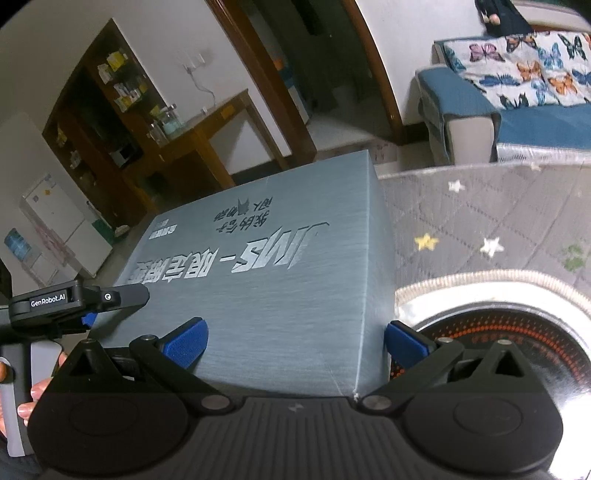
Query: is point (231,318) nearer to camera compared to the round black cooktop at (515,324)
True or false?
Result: True.
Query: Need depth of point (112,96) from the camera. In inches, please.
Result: 73.2 in.
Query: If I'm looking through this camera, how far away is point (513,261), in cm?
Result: 19.7 cm.
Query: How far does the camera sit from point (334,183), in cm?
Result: 18.1 cm.
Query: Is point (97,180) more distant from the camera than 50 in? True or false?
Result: True.
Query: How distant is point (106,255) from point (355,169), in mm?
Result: 3745 mm.
